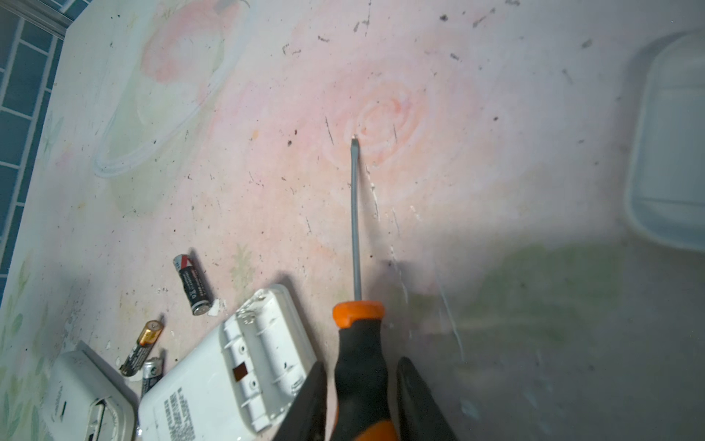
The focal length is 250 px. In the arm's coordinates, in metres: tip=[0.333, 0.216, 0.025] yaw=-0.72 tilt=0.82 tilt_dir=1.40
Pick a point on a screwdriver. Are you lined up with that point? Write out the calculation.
Screwdriver: at (357, 314)
Spot straight below the gripper: (356, 373)
Error right in the picture: about 0.004 m
Error up in the picture: about 0.021 m
Picture right, in the arm's axes = (cos(yaw), sin(yaw)) = (cos(-0.72), sin(-0.72)) = (0.752, -0.659)
Picture up, in the arm's axes = (-sin(yaw), cos(yaw)) = (0.659, 0.752)
Move = error right * picture right + error up * picture up = 0.004 * (0.752, -0.659) + 0.021 * (0.659, 0.752) = (0.017, 0.013) m
Goal = tip + move = (0.333, 0.216) + (0.017, 0.013) = (0.350, 0.229) m
Length of the move = sqrt(0.017^2 + 0.013^2) = 0.021 m
Lined up (within 0.02 m)? 0.021 >= 0.02, so no
